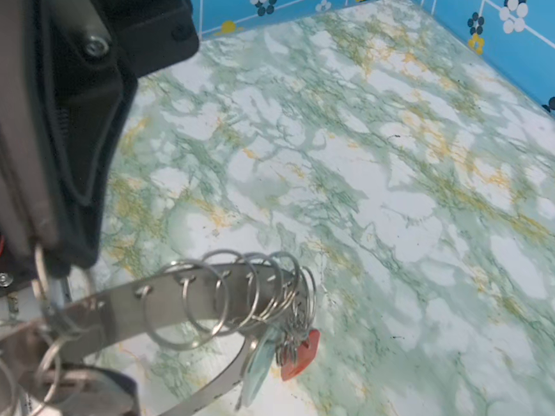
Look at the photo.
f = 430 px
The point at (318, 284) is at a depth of 46.7 cm.
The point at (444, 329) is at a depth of 43.7 cm.
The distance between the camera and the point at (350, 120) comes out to 62.5 cm.
